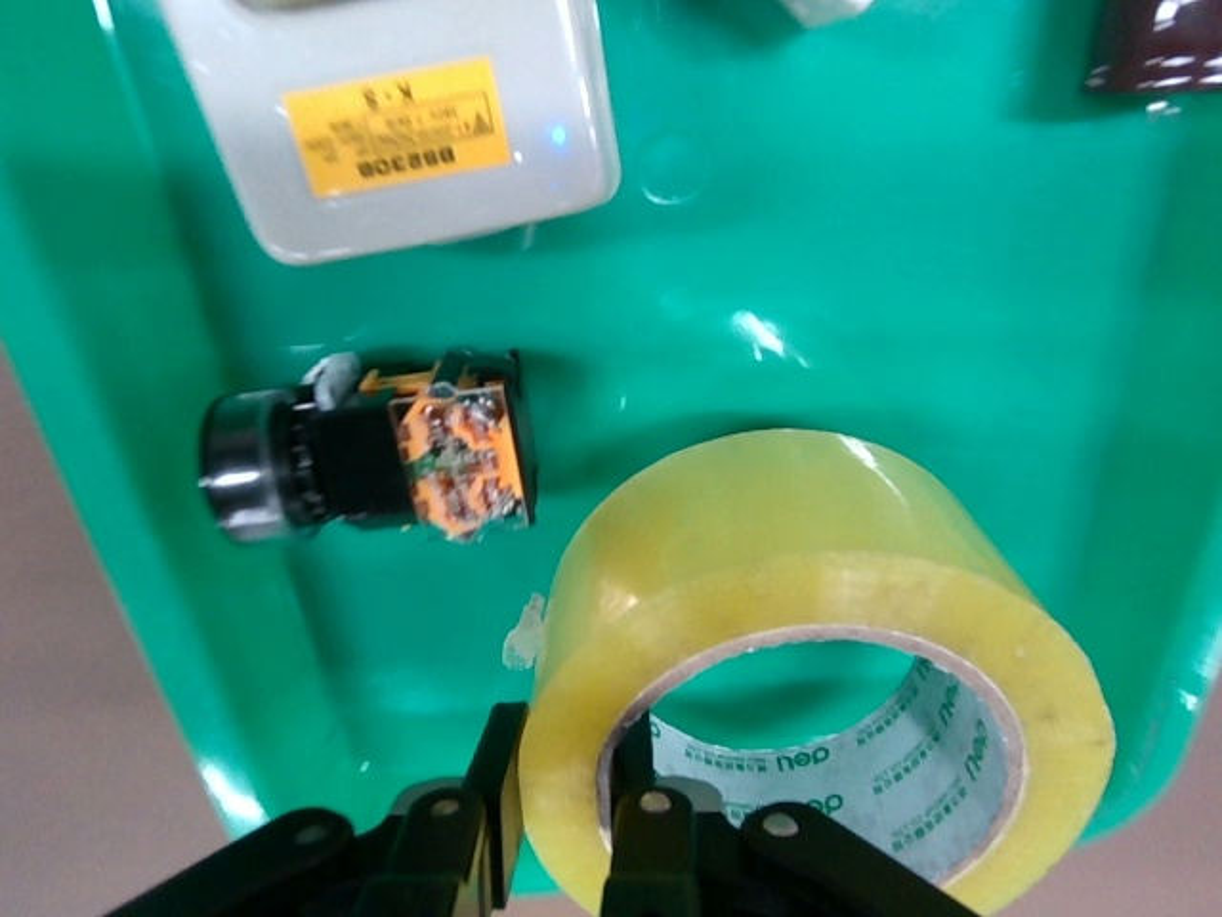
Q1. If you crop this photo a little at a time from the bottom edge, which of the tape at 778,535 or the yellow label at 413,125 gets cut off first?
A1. the tape

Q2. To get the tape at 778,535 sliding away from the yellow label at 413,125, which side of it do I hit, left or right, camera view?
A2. left

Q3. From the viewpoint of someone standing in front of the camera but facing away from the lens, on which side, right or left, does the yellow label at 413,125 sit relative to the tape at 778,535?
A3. left

